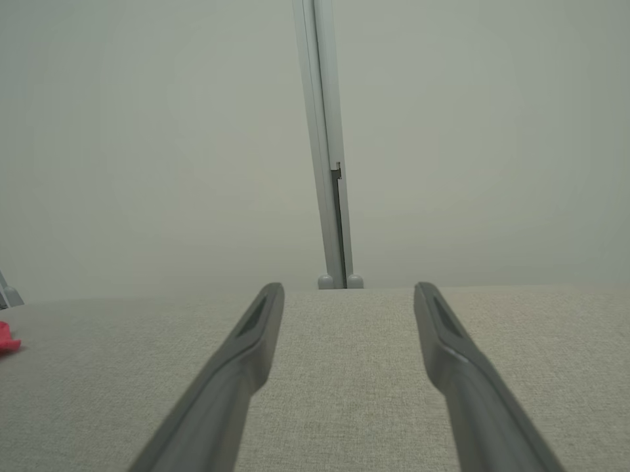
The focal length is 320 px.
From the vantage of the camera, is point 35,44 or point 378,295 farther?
point 35,44

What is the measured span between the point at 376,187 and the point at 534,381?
1.640ft

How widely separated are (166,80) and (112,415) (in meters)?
0.646

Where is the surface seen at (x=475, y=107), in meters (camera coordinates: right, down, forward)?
(0.296, -0.237, 0.590)

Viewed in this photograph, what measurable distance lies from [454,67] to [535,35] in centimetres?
13.8

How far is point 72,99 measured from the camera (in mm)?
749

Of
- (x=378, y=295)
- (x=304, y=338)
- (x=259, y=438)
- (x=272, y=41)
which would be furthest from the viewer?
(x=272, y=41)

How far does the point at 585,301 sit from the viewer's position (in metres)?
0.329

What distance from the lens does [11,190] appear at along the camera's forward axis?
2.824 ft

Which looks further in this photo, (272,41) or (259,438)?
(272,41)

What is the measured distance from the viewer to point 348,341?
12.10 inches

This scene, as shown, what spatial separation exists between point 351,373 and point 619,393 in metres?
0.200

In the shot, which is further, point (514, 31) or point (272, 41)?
point (272, 41)

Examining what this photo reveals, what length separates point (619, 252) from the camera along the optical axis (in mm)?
605

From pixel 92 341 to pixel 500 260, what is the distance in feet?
2.363

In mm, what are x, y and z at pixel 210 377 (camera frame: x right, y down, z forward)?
(-22, 30, 68)

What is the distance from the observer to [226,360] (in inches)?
2.87

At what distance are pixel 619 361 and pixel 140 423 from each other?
1.268ft

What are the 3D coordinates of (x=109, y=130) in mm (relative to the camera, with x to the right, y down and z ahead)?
(-446, -228, 756)

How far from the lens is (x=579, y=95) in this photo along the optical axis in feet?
1.783

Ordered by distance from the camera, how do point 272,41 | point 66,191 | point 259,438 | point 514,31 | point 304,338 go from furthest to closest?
point 66,191, point 272,41, point 514,31, point 304,338, point 259,438

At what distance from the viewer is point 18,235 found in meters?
0.907

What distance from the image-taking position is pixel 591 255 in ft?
2.033
